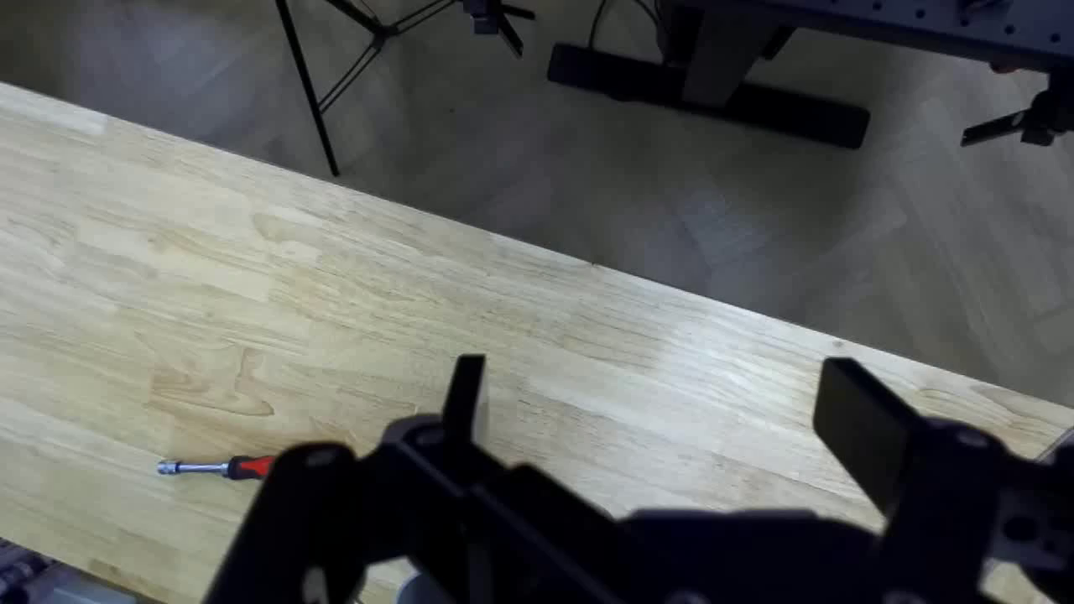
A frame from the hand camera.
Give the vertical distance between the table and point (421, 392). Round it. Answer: 0 inches
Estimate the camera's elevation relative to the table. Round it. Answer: 23 inches
